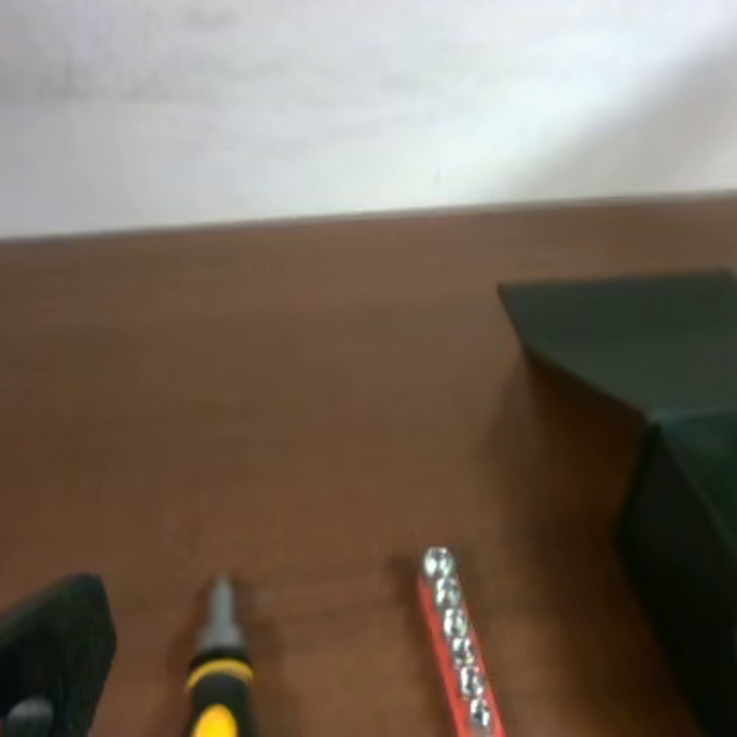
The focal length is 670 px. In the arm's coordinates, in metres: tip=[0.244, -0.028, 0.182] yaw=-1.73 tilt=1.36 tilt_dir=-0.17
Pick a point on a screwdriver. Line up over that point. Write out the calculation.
Screwdriver: pixel (220, 666)
Where the gripper would land: below the picture
Offset right in the picture ~ -0.080 m
Offset up in the picture ~ 0.081 m
Picture right, in the arm's axes = (cos(yaw), sin(yaw)) = (cos(-1.73), sin(-1.73)) = (-0.159, -0.987)
Picture up, in the arm's axes = (-sin(yaw), cos(yaw)) = (0.987, -0.159)
Move = offset right * picture right + offset up * picture up = -0.080 * (-0.159, -0.987) + 0.081 * (0.987, -0.159) = (0.093, 0.066) m
Goal = tip + move = (0.244, -0.028) + (0.093, 0.066) = (0.337, 0.038) m
Length of the move = sqrt(0.093**2 + 0.066**2) = 0.114 m
Already lined up (within 0.02 m)? 0.114 >= 0.02, so no
